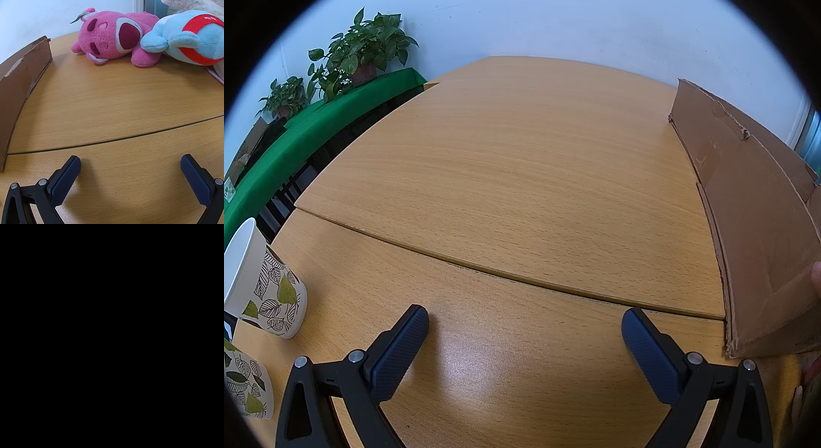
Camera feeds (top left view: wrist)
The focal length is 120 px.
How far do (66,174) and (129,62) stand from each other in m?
0.227

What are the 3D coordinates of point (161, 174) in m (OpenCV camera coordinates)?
(0.045, 0.059, 0.096)

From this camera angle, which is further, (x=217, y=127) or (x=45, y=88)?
(x=45, y=88)

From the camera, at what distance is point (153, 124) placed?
0.436 ft

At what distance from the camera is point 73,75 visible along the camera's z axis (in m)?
0.229

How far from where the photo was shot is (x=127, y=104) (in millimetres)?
159

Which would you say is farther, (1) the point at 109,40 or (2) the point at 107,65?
(2) the point at 107,65

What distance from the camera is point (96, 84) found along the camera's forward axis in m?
0.196

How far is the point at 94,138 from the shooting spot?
13.2cm

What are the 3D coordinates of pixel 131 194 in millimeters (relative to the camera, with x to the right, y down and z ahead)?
(15, 73, 89)

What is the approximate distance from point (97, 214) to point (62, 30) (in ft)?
2.967

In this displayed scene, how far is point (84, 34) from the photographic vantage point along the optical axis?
19.8cm

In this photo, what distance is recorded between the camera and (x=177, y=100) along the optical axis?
5.96 inches

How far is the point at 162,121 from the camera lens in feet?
0.438

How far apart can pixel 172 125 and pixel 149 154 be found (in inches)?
1.83

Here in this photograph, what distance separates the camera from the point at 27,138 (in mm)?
147

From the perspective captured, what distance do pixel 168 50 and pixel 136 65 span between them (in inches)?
3.10

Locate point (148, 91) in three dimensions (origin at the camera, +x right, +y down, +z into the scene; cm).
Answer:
(5.4, -3.1, 17.1)

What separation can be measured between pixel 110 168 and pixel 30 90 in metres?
0.234

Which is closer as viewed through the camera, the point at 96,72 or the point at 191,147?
the point at 191,147

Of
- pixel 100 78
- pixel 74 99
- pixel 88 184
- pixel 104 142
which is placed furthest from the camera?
pixel 100 78

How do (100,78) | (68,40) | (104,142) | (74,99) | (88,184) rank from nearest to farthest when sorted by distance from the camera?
1. (88,184)
2. (104,142)
3. (74,99)
4. (100,78)
5. (68,40)

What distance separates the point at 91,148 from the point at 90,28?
0.205 m
